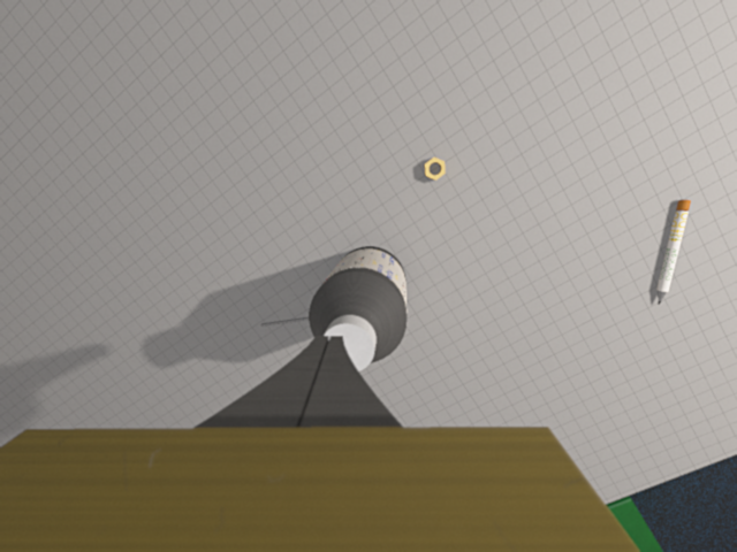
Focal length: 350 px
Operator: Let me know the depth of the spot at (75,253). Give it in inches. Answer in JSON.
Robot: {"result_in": 13.8}
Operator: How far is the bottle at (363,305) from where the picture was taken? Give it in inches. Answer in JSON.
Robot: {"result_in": 8.3}
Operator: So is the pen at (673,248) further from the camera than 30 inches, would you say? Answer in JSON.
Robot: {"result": false}
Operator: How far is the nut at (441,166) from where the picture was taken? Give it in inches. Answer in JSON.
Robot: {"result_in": 11.3}
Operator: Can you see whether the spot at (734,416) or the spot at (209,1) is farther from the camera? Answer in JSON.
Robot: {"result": "spot at (734,416)"}
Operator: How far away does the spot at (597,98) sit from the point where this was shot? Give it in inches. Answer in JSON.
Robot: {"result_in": 10.7}
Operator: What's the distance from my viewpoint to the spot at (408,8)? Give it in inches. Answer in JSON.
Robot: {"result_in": 10.6}
